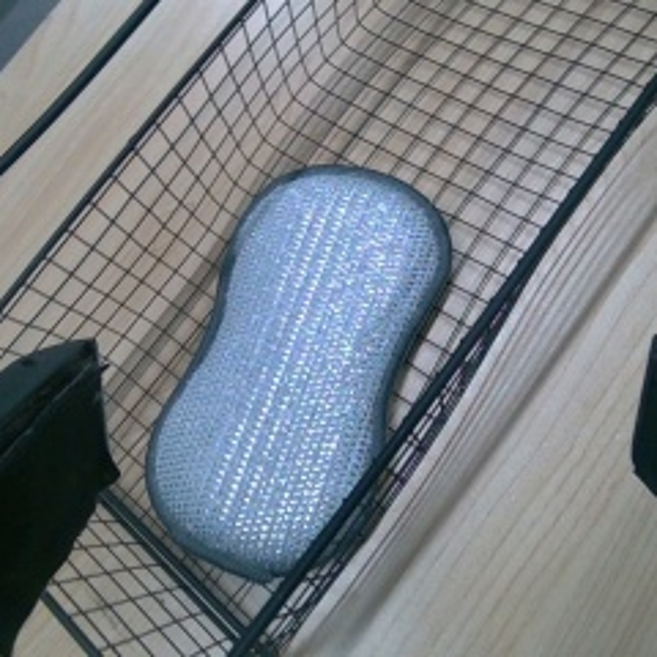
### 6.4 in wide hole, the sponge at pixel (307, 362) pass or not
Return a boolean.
True

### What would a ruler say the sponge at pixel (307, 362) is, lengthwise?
Approximately 6.7 in.

